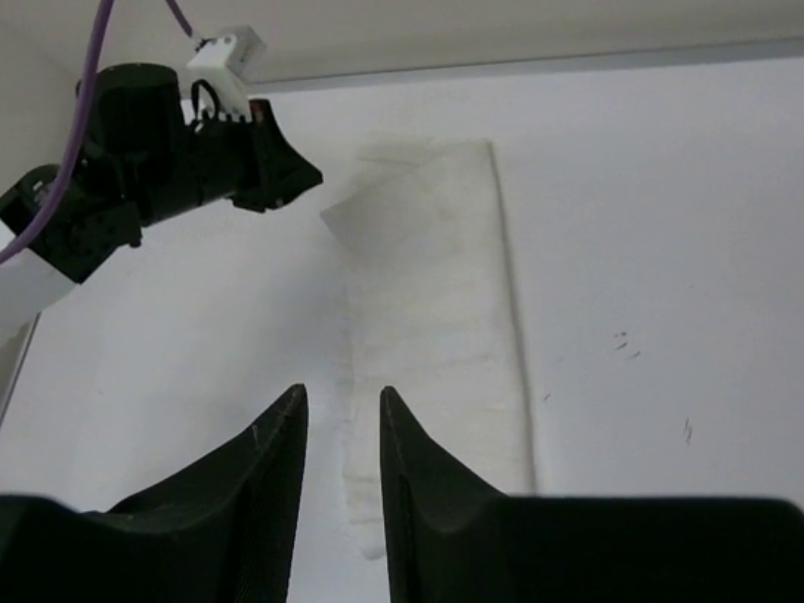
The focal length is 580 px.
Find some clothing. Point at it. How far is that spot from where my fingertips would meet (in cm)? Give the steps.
Where the fingertips would meet: pixel (342, 397), depth ≈ 14.9 cm
Clothing: pixel (441, 299), depth ≈ 61.0 cm
Ahead = object depth - fingertip depth = 61.0 - 14.9 = 46.1 cm
Right of the fingertips ≈ 8.6 cm
Down from the fingertips ≈ -4.3 cm
Total distance = sqrt(ahead^2 + right^2 + down^2) = sqrt(46.1^2 + 8.6^2 + (-4.3)^2) = 47.1 cm
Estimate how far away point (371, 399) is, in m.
0.606
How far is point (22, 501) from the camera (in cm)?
3.5
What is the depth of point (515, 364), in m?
0.561
